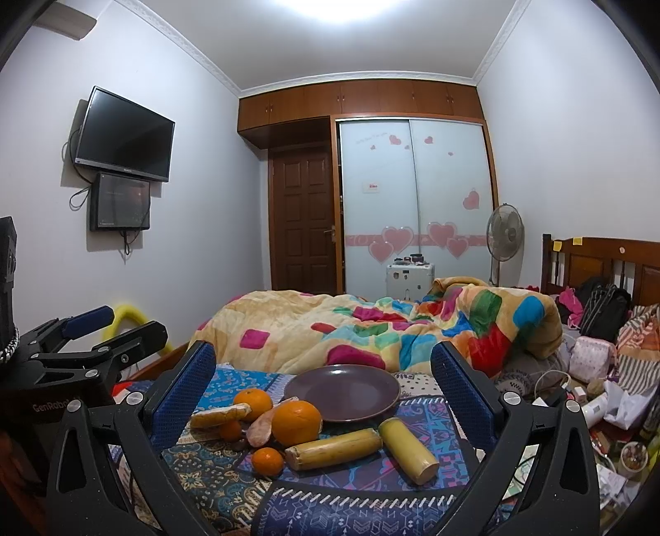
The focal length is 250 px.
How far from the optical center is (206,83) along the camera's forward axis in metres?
1.64

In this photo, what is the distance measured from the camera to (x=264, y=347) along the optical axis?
740 mm

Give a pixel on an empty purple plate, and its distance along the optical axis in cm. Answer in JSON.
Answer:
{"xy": [342, 393], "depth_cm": 41.3}

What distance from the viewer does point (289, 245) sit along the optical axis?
3.02 m

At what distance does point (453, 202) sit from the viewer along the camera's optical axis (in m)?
2.02

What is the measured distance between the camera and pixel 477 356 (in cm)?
58.5

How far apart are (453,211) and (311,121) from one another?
1.62 m

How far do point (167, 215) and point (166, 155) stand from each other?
0.41 metres

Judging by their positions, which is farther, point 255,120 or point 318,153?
point 318,153

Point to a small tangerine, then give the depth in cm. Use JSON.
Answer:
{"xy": [267, 461], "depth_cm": 22.2}

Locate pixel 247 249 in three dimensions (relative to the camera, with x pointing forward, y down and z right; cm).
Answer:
(268.2, -26.1, -81.5)

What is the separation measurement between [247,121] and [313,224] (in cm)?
140.8

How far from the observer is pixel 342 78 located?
2.02 meters

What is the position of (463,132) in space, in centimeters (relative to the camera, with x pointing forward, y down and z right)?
(189.8, -135.8, 135.4)

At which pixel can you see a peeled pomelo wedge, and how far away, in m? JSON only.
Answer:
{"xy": [261, 428], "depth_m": 0.288}

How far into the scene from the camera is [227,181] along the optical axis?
223.3cm

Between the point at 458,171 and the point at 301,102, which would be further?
the point at 301,102

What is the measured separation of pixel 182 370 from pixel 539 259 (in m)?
2.02

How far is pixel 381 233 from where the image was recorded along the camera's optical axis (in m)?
2.22

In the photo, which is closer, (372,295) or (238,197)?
(372,295)
